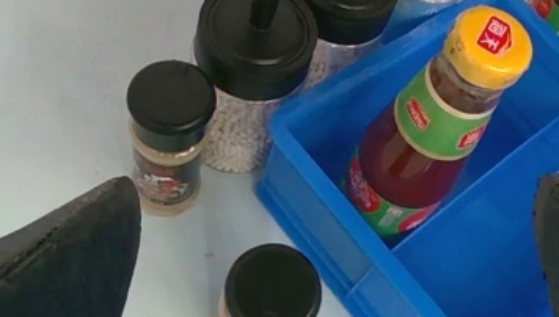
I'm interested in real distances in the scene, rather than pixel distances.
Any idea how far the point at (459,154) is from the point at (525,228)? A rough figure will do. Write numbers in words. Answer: One hundred sixty-five millimetres.
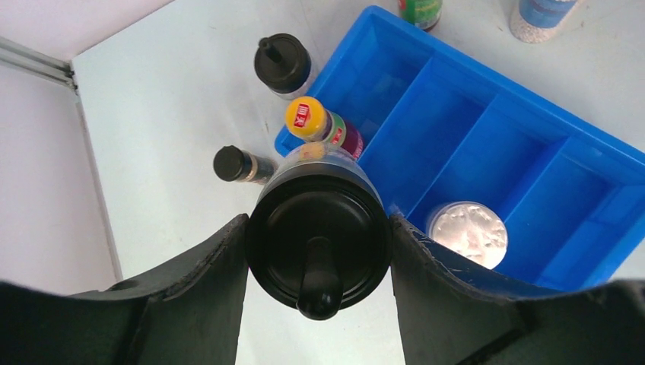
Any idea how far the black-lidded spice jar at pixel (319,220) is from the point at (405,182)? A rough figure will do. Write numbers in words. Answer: Three hundred eleven millimetres.
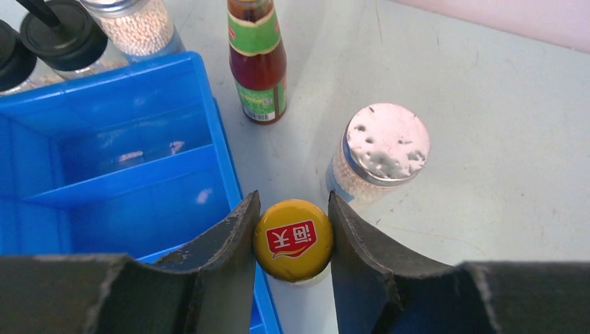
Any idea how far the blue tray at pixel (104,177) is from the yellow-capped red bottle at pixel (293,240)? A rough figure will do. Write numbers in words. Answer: Two hundred thirty-six millimetres.
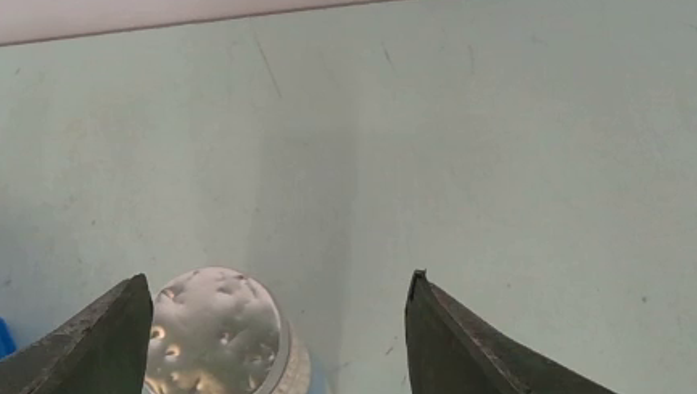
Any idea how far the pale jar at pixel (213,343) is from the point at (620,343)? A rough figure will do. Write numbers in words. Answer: Two hundred thirty-eight millimetres.
